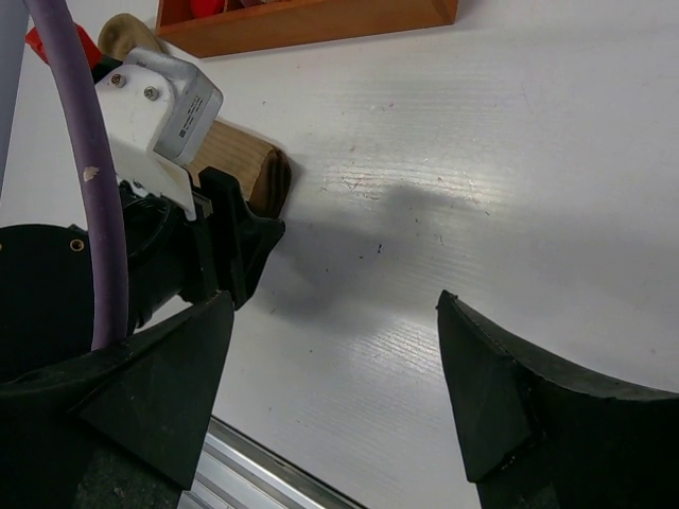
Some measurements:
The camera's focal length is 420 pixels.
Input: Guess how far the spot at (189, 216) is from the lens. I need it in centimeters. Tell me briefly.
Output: In camera coordinates, the spot at (189, 216) has a depth of 21.6 cm.
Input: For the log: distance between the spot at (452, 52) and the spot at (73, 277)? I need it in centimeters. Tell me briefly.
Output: A string stretched from the spot at (452, 52) to the spot at (73, 277) would measure 25.8 cm.
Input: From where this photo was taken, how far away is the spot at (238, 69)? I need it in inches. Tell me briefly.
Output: The camera sees the spot at (238, 69) at a depth of 15.1 in.
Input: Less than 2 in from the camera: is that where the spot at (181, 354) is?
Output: No.
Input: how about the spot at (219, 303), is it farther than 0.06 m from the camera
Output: Yes.
